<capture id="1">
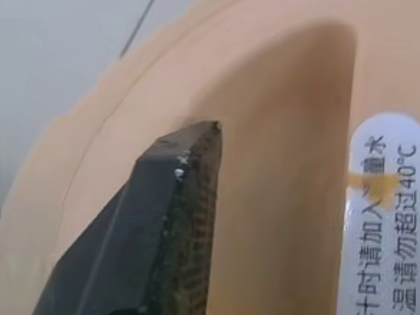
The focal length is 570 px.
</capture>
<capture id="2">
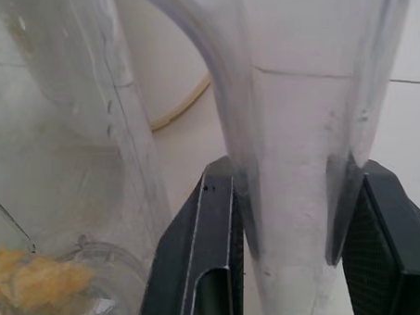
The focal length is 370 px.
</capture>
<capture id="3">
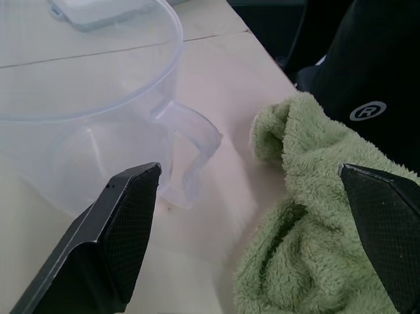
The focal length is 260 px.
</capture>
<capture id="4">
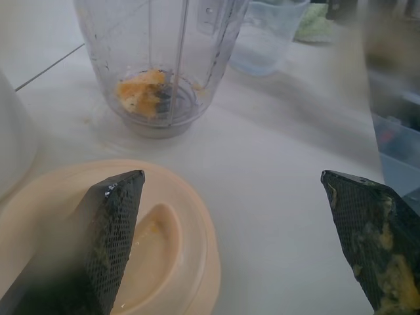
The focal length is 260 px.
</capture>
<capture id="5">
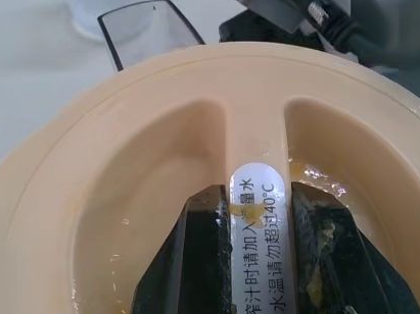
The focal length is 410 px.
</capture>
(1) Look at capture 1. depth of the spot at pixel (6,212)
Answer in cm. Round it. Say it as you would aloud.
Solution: eleven centimetres
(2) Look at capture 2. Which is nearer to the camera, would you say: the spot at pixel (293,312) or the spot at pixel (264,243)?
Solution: the spot at pixel (264,243)
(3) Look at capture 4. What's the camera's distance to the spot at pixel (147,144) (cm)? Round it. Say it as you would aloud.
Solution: twenty-three centimetres
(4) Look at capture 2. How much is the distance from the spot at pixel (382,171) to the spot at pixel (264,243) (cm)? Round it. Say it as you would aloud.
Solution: three centimetres
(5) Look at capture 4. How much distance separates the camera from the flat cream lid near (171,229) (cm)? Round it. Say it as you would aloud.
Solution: sixteen centimetres
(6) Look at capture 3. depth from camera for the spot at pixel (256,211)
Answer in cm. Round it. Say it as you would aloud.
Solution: eighteen centimetres
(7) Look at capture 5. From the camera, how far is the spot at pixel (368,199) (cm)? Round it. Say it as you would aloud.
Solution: eleven centimetres
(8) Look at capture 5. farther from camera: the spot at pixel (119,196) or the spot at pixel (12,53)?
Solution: the spot at pixel (12,53)
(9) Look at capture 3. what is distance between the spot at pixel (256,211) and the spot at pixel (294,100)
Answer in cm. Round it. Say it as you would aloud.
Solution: eight centimetres
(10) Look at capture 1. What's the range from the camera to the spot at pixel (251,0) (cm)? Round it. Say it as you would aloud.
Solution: twelve centimetres
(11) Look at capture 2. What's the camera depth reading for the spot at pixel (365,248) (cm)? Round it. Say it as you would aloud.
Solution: seven centimetres
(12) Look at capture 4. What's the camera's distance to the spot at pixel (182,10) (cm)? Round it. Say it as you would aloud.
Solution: fourteen centimetres
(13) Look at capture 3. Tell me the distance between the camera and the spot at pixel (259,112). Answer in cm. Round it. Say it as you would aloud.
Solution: eighteen centimetres
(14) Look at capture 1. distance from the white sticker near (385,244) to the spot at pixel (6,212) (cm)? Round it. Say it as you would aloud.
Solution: seven centimetres
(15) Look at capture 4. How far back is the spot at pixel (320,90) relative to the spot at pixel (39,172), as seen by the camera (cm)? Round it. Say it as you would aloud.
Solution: sixteen centimetres
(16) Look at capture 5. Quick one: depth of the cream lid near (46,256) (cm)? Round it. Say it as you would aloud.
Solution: nine centimetres
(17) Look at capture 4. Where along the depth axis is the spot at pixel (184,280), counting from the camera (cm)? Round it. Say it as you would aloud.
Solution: fourteen centimetres
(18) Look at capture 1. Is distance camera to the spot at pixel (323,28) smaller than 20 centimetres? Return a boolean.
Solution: true
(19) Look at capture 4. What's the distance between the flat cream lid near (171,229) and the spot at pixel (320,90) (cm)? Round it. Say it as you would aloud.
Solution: thirty centimetres
